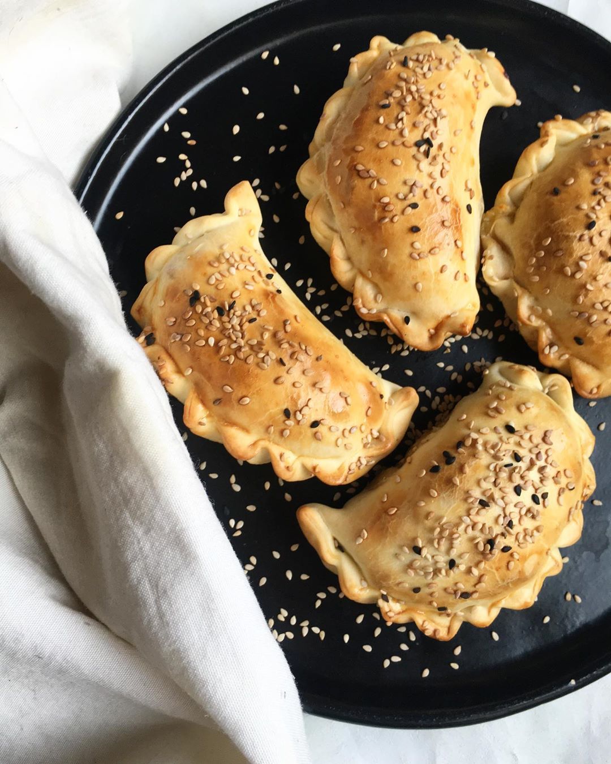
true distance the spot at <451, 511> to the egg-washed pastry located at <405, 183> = 4.8in
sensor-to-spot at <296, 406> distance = 15.0in
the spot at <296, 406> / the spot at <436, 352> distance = 2.7in
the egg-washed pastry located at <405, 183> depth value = 15.2in
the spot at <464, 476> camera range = 15.0in
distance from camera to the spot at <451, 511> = 14.9in
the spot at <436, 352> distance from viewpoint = 16.4in
